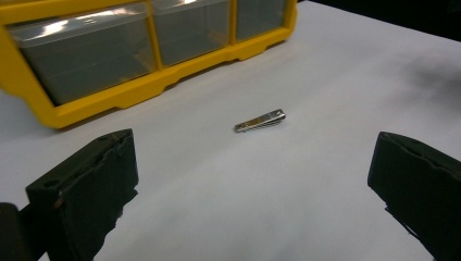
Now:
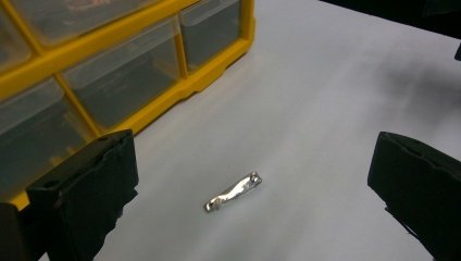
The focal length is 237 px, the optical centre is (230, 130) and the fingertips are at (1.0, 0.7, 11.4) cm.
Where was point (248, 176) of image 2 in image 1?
[274, 113]
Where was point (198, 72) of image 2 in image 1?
[243, 43]
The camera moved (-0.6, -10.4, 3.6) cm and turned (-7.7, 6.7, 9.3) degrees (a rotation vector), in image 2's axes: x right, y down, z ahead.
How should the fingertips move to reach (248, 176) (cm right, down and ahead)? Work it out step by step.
In image 1: (274, 113)
Lens distortion: small
With the camera's turn undone = (274, 113) rotated by (7.7, -6.7, -9.3) degrees = (241, 76)
Parallax in y = 76 - 176 = -100 px
Pixels from centre = 76 - 130 = -54 px
Depth = (focal length × move down - pixels from centre × move ahead) / parallax = (237 × (-10.4) - (-54) × 3.6) / (-100) = (-2464.8 - (-194.4)) / (-100) = -2270.4 / (-100) = 22.7 cm
Right of the camera = (x - centre x) × depth / focal length = (248 - 230) × 22.7 / 237 = 1.7 cm
Down from the camera = (y - centre y) × depth / focal length = (176 - 130) × 22.7 / 237 = 4.4 cm
From the fingertips = (right, down, depth) - fingertips = (1.7, 4.4, 22.7) - (1.0, 0.7, 11.4) = (0.7, 3.7, 11.3) cm
Would the fingertips close on that exact spot? no
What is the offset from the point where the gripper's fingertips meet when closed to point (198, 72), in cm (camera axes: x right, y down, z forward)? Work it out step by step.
In image 1: (243, 43)
Lens distortion: small
With the camera's turn undone = (243, 43) rotated by (7.7, -6.7, -9.3) degrees = (197, 6)
Parallax in y = 6 - 72 = -66 px
Pixels from centre = 6 - 130 = -124 px
Depth = (focal length × move down - pixels from centre × move ahead) / parallax = (237 × (-10.4) - (-124) × 3.6) / (-66) = (-2464.8 - (-446.4)) / (-66) = -2018.4 / (-66) = 30.6 cm
Right of the camera = (x - centre x) × depth / focal length = (198 - 230) × 30.6 / 237 = -4.1 cm
Down from the camera = (y - centre y) × depth / focal length = (72 - 130) × 30.6 / 237 = -7.5 cm
From the fingertips = (right, down, depth) - fingertips = (-4.1, -7.5, 30.6) - (1.0, 0.7, 11.4) = (-5.1, -8.2, 19.2) cm
Would the fingertips close on that exact spot? no
